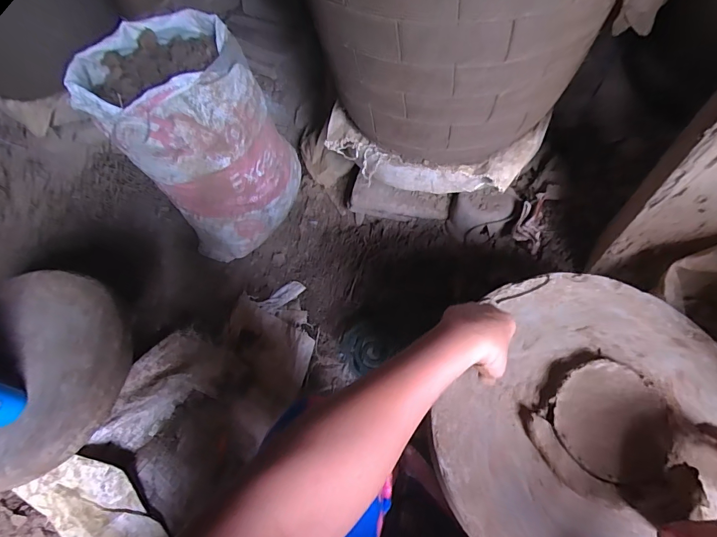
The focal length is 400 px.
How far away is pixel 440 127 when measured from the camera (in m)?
0.574

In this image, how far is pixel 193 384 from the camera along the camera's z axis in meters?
0.772

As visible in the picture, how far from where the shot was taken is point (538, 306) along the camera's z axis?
0.481 meters

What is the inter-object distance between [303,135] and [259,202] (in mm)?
245

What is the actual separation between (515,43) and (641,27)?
545 mm

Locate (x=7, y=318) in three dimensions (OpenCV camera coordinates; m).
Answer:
(-0.535, 0.077, 0.615)

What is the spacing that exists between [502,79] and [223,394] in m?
0.696

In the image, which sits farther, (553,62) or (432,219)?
(432,219)

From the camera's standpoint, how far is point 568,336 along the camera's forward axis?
46.1cm

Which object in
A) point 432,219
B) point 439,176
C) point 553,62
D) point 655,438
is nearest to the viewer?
point 655,438

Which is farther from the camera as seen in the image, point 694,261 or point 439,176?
point 439,176

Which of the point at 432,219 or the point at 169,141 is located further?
the point at 432,219

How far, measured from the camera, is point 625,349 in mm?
453

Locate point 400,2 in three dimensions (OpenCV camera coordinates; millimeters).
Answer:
(44, -281, 427)

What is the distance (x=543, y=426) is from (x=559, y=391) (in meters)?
0.043

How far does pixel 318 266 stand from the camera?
893 millimetres

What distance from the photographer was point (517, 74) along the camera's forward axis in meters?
0.491

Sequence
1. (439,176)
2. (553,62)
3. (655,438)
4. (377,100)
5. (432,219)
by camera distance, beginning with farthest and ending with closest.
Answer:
(432,219), (439,176), (377,100), (553,62), (655,438)

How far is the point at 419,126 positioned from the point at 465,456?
442 mm

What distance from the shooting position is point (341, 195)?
3.095 ft

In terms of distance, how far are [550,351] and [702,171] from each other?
0.872 feet

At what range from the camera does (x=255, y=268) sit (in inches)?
36.31

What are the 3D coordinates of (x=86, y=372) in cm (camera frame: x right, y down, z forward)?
(-39.9, 15.4, 58.5)
